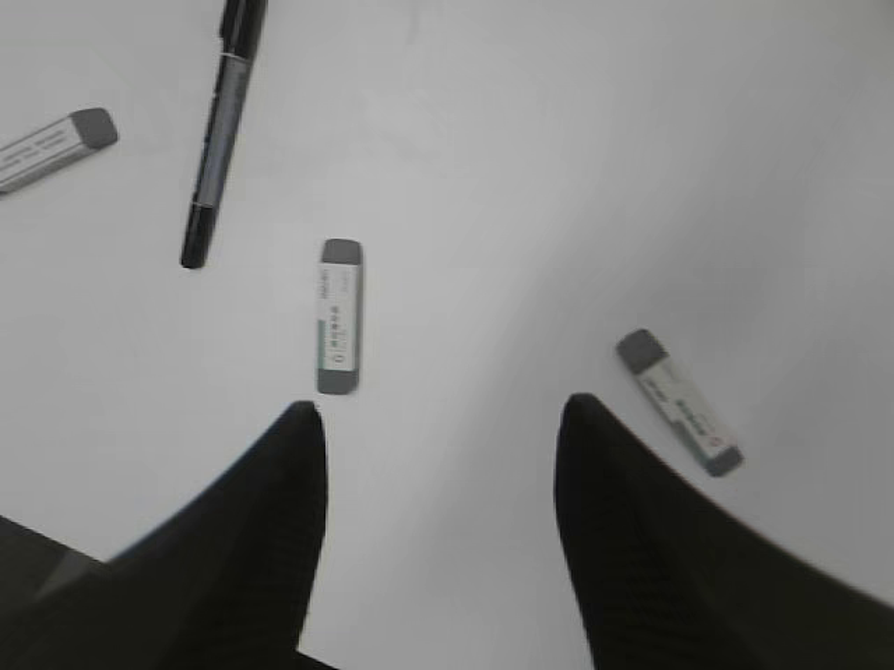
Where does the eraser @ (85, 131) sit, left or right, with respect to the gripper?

Left

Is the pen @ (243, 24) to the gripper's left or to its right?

Left

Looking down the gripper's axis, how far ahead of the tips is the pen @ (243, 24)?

7.9 inches

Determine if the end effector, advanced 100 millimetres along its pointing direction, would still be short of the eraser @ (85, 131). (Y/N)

Y

